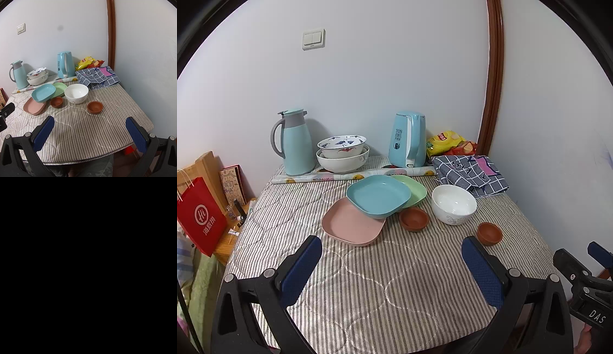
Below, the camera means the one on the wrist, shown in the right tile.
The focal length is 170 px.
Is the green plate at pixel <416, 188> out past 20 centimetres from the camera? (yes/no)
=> yes
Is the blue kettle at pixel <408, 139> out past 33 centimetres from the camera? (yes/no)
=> yes
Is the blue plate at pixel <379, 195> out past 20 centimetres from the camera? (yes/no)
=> yes
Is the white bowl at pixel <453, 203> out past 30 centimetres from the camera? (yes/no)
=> yes
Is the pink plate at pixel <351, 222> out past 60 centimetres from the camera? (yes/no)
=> no
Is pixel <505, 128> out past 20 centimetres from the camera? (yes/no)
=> yes
